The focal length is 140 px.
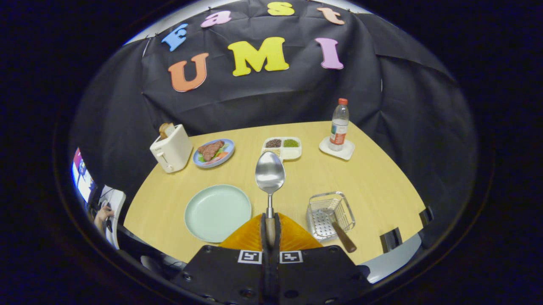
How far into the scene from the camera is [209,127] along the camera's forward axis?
86.7 centimetres

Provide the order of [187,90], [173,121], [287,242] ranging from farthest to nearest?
[173,121], [187,90], [287,242]

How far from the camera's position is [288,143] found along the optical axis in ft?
1.868

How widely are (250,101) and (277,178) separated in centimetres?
77.2

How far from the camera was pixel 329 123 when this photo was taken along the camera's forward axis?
28.36 inches

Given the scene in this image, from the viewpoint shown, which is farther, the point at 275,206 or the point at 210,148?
the point at 210,148

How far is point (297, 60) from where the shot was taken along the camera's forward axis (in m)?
0.623

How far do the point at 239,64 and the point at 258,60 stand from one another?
114 mm

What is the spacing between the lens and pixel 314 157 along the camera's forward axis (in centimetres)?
49.3

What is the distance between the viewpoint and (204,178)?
17.97 inches

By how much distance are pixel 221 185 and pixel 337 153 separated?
1.406ft

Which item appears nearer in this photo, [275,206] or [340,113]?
[275,206]

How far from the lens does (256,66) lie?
0.644 metres

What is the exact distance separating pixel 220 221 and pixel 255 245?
283 millimetres

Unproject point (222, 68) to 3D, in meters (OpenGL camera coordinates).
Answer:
(-0.321, 0.619, -0.618)

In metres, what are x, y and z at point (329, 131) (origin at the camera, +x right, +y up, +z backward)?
(0.275, 0.147, -0.648)

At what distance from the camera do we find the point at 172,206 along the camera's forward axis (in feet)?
1.087

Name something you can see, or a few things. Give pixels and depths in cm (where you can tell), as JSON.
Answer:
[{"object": "spoon", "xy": [270, 174], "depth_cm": 16.7}, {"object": "bottle", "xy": [339, 126], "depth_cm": 43.1}, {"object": "wooden-handled utensil", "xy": [342, 236]}, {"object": "plate", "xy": [218, 213], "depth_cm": 32.1}, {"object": "tabletop", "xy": [373, 178], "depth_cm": 36.3}, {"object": "holder", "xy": [329, 215], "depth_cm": 28.8}]
